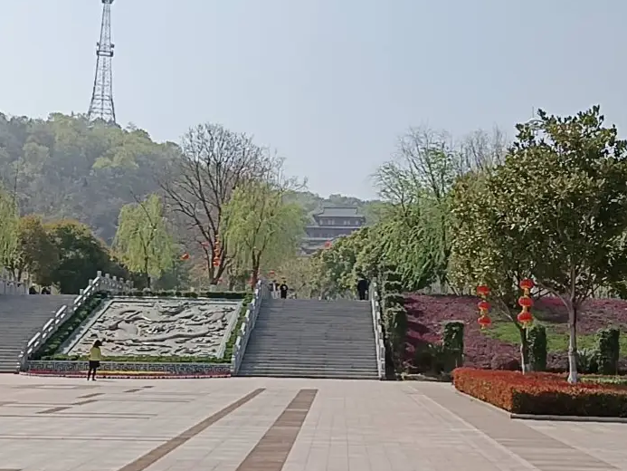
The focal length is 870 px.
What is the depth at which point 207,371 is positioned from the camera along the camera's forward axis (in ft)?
92.6

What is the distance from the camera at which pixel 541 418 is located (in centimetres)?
1532

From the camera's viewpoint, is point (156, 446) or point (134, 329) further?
point (134, 329)

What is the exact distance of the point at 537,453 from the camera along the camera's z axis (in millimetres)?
10911

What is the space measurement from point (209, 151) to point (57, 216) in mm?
31287

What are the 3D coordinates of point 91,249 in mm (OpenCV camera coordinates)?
(-13073, 825, 51552)

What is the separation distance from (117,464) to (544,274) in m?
11.2

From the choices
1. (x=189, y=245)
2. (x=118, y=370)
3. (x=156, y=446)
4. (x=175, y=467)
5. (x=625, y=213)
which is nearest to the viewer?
(x=175, y=467)

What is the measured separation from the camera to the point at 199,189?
5074 centimetres

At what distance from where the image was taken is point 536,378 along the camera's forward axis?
1838cm

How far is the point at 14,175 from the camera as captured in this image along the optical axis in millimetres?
80554

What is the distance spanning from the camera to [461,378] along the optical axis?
2147 cm

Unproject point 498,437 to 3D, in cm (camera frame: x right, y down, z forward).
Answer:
(270, 294, 1265)

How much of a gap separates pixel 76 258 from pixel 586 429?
41.1m

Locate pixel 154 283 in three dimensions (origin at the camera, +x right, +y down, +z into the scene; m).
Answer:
(-10.58, 3.21, 57.99)

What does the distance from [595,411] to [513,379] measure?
2470mm

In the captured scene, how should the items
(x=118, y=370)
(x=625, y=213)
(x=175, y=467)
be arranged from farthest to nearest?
(x=118, y=370) → (x=625, y=213) → (x=175, y=467)

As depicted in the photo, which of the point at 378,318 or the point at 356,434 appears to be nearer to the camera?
the point at 356,434

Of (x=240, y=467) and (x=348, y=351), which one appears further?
(x=348, y=351)

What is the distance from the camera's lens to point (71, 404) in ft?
56.0

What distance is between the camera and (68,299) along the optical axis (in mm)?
36845

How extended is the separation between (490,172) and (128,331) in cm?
1622

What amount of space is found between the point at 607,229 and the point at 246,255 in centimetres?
3196
